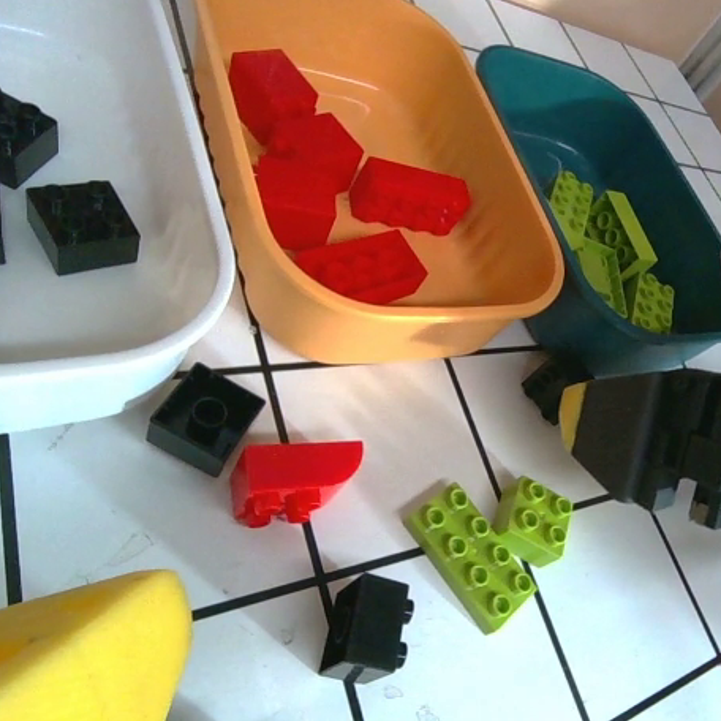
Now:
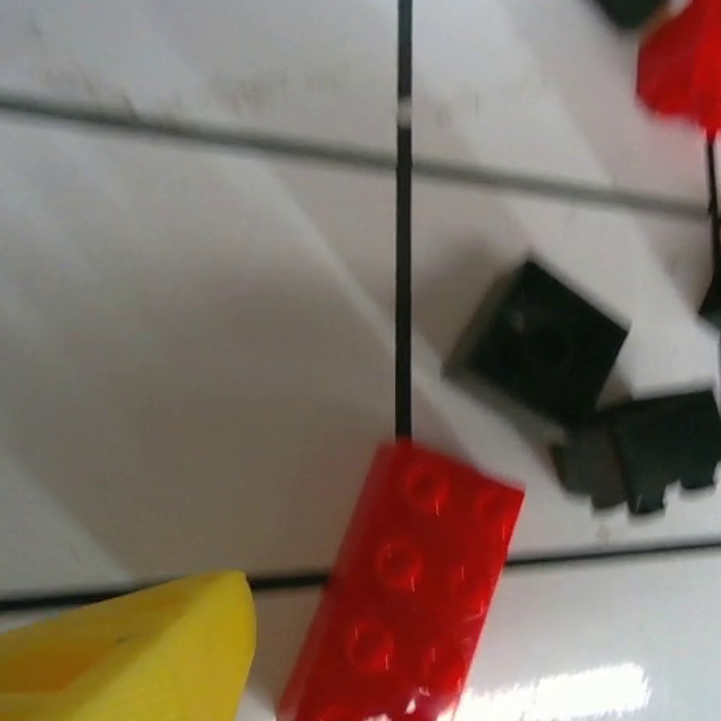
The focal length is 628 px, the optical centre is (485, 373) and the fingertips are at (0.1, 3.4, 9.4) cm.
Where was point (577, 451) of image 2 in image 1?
out of view
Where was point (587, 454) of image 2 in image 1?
out of view
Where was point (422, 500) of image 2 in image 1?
out of view
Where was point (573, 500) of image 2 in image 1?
out of view
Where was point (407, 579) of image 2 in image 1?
out of view
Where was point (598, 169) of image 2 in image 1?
[211, 588]
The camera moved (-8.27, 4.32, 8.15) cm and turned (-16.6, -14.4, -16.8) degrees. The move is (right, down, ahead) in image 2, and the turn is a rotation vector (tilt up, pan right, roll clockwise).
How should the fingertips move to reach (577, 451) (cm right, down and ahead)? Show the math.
Match in image 1: out of view, so can't triangulate
Depth ≈ 14.9 cm
Right of the camera = (x - centre x) · depth / focal length = (577 - 485) · 14.9 / 628 = 2.2 cm
Down from the camera = (y - centre y) · depth / focal length = (451 - 373) · 14.9 / 628 = 1.9 cm
From the fingertips = (right, down, depth) - fingertips = (2.2, 1.9, 14.9) - (0.1, 3.4, 9.4) = (2.1, -1.5, 5.5) cm
Between the fingers? no
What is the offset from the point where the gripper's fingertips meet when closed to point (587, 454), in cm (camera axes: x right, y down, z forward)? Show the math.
Match in image 1: out of view, so can't triangulate
Depth ≈ 14.7 cm
Right of the camera = (x - centre x) · depth / focal length = (587 - 485) · 14.7 / 628 = 2.4 cm
Down from the camera = (y - centre y) · depth / focal length = (454 - 373) · 14.7 / 628 = 1.9 cm
From the fingertips = (right, down, depth) - fingertips = (2.4, 1.9, 14.7) - (0.1, 3.4, 9.4) = (2.3, -1.5, 5.3) cm
Between the fingers? no
